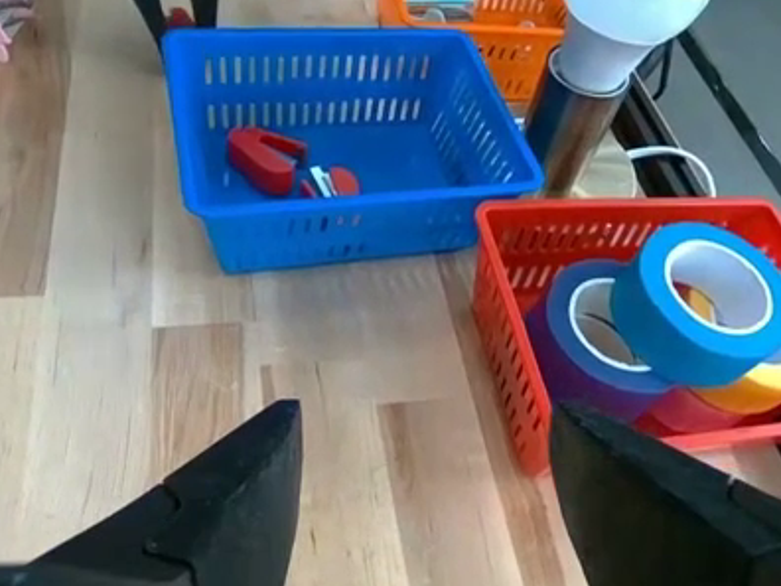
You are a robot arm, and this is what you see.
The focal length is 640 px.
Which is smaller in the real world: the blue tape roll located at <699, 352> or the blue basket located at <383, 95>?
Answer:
The blue tape roll
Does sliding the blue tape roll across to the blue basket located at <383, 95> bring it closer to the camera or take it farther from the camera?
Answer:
Farther
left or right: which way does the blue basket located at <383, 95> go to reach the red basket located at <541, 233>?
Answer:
Right
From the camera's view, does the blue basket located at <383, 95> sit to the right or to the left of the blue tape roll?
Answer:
Left
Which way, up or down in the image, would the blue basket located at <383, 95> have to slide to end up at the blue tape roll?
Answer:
Down
